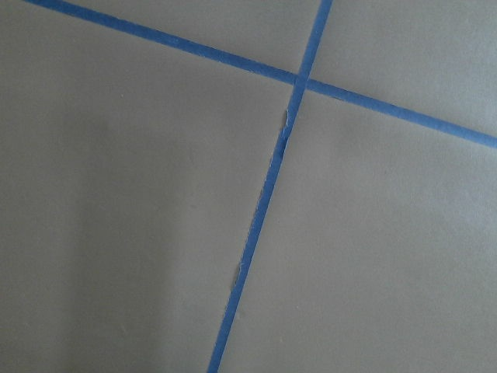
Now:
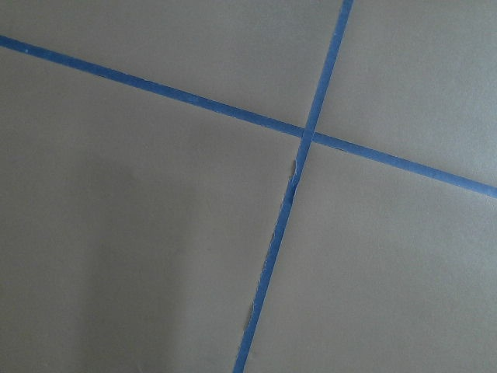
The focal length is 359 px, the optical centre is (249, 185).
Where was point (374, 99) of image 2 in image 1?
[377, 41]
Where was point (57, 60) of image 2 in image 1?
out of view
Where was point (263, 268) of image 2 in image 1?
[251, 226]
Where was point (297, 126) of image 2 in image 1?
[289, 72]
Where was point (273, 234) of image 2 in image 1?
[262, 190]
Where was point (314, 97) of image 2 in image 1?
[309, 38]
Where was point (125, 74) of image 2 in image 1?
[96, 11]
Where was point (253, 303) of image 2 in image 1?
[241, 262]
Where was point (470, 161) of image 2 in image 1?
[481, 111]
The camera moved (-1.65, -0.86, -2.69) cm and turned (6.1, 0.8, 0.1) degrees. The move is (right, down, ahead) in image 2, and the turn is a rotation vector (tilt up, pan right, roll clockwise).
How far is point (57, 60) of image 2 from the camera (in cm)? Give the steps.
Same point in image 1: out of view, so can't triangulate
Estimated depth ≈ 35.0 cm
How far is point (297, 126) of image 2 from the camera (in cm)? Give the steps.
Same point in image 1: (289, 72)
Lens distortion: small
With the camera's turn undone = (289, 72) rotated by (-6.1, -0.8, -0.1) degrees = (283, 113)
Shift in x = 283 - 297 = -14 px
Pixels from centre = 283 - 249 = 34 px
Depth = (focal length * move right - pixels from centre * move ahead) / shift = (359 * (-1.65) - 34 * (-2.69)) / (-14) = (-592.35 - (-91.46)) / (-14) = -500.89 / (-14) = 35.8 cm
